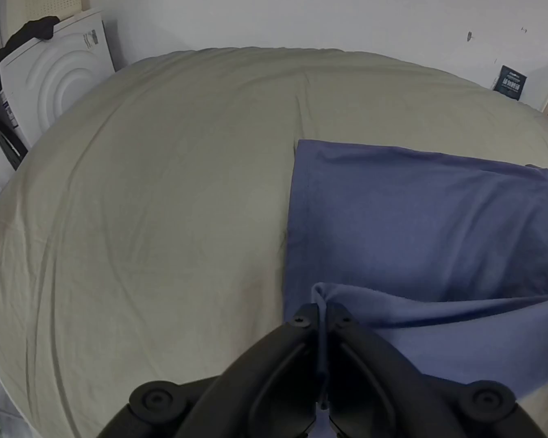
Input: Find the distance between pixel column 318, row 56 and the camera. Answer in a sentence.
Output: In camera coordinates, pixel column 318, row 56 has a depth of 571mm.
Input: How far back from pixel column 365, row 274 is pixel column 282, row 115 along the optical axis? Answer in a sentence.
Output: Relative to the camera, pixel column 282, row 115 is deeper than pixel column 365, row 274 by 164mm.
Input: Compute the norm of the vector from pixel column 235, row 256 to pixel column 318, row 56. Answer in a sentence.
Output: Pixel column 235, row 256 and pixel column 318, row 56 sit about 649mm from each other.
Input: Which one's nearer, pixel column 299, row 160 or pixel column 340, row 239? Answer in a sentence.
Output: In this photo, of pixel column 299, row 160 and pixel column 340, row 239, the one closer to the camera is pixel column 340, row 239.
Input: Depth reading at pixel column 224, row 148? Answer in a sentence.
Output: The photo places pixel column 224, row 148 at a depth of 315mm.
